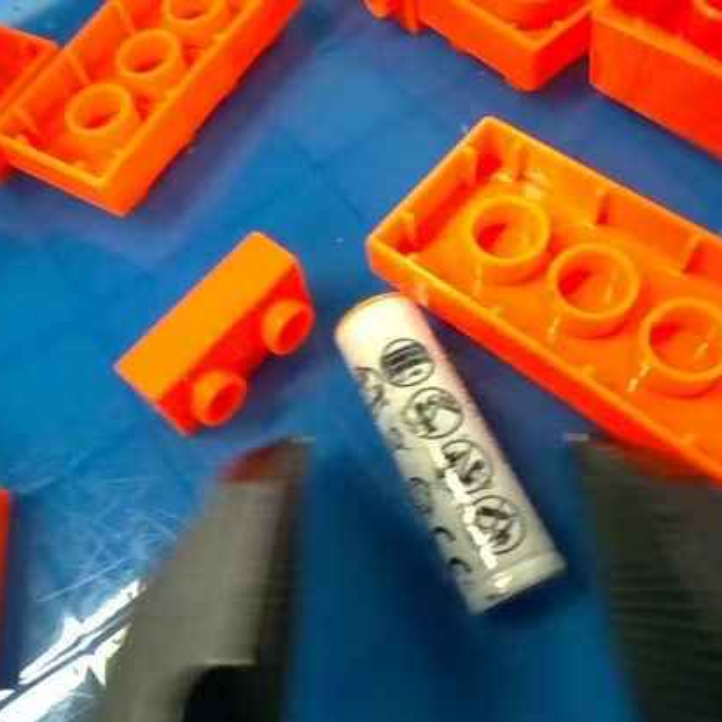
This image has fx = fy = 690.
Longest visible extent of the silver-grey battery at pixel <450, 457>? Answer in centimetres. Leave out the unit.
5.0
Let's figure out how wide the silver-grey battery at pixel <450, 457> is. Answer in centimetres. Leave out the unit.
1.4
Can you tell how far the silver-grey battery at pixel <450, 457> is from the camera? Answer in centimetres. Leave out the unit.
9.8
